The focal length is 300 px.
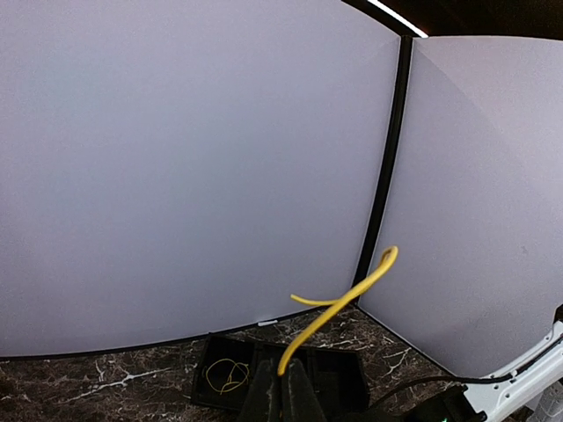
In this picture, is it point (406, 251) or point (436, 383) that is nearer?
point (436, 383)

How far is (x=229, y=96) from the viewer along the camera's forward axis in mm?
615

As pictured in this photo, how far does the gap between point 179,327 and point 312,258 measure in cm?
43.9

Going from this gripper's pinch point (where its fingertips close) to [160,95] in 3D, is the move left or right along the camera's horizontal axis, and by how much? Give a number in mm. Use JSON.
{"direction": "left", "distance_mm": 227}

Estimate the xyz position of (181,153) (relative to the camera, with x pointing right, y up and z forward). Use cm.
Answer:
(-19.3, 12.3, 60.3)

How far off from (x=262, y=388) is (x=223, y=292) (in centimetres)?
72.8

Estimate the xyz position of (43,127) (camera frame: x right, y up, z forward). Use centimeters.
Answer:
(-43.0, 15.7, 43.4)

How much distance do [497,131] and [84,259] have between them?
1045 millimetres

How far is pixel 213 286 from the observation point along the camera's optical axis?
750mm

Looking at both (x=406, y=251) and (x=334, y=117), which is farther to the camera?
(x=406, y=251)

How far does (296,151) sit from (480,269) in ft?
1.97

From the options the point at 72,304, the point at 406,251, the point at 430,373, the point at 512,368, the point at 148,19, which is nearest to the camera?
the point at 512,368

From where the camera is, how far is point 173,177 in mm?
610

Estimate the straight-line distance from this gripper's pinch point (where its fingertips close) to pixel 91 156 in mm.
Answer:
568

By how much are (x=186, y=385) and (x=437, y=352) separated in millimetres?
742

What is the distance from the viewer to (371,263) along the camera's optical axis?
1.04 metres

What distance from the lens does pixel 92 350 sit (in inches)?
24.07

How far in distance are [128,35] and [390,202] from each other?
0.89m

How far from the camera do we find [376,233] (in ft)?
3.30

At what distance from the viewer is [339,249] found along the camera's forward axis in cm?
96.7

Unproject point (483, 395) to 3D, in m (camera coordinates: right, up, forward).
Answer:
(0.223, -0.195, 0.226)

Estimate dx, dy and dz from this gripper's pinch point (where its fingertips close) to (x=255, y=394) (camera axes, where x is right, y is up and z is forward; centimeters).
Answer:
(-0.7, 0.5, -2.1)

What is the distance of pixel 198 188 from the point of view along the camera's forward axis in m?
0.65

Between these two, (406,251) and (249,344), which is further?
(406,251)

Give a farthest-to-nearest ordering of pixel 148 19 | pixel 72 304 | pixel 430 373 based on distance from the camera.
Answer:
1. pixel 430 373
2. pixel 72 304
3. pixel 148 19

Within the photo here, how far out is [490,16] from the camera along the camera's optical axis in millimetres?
2243

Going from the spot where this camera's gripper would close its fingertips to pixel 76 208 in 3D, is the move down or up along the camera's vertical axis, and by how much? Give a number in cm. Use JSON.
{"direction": "up", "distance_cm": 6.1}
